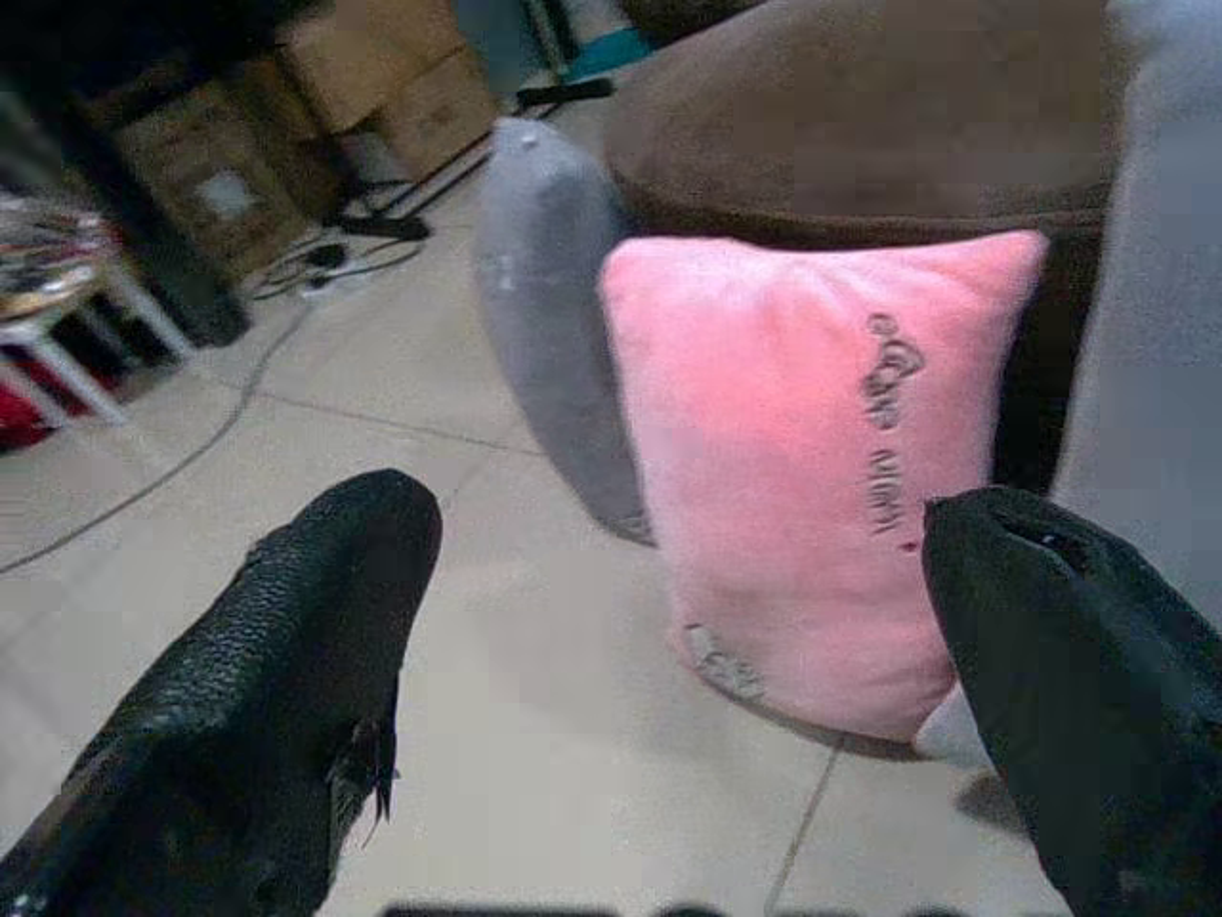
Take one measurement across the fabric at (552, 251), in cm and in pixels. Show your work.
Actual size ≈ 34.4 cm
Endpoints: (545, 124), (567, 482)
Size in the image = √((567 − 545)² + (482 − 124)²) = 359 px
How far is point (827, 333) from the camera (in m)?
0.427
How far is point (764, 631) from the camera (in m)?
0.547
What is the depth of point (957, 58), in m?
0.450
